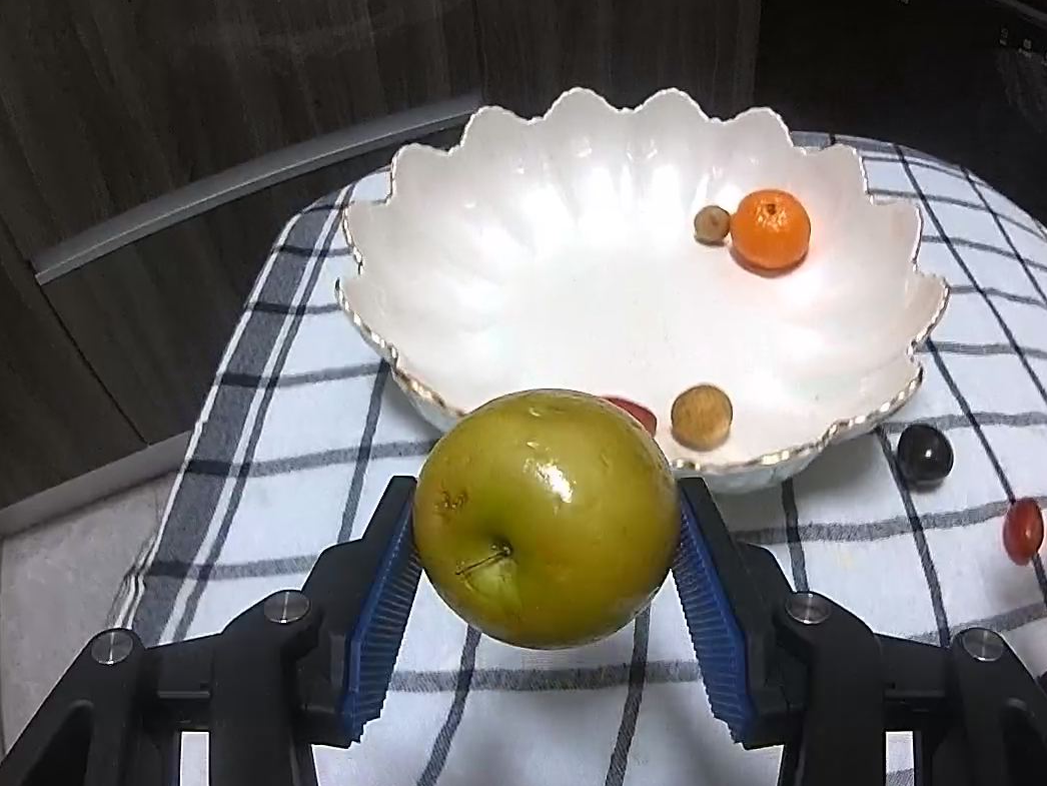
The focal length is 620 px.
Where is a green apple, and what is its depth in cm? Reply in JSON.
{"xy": [546, 518], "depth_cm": 9.0}
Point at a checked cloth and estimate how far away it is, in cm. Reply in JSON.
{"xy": [554, 776], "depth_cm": 16.5}
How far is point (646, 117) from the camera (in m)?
0.378
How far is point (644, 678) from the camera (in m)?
0.190
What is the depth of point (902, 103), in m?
0.596
